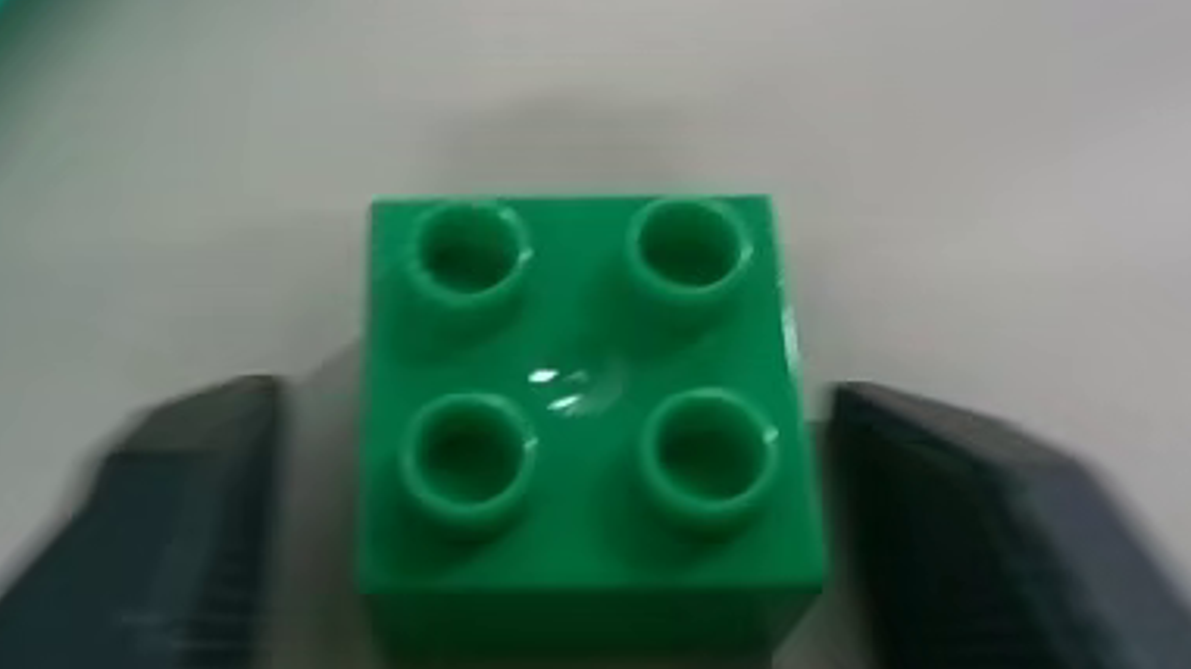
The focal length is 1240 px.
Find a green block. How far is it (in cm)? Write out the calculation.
Position in the image: (586, 445)
Edges: (590, 198), (590, 651)
Span in pixels = 651 - 198 = 453 px
Real span ~ 3.5 cm
Distance from the camera = focal length * real span / span in pixels = 1240 * 3.5 / 453 = 9.6 cm
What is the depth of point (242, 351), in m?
0.101
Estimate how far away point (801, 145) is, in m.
0.108
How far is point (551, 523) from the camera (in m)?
0.086
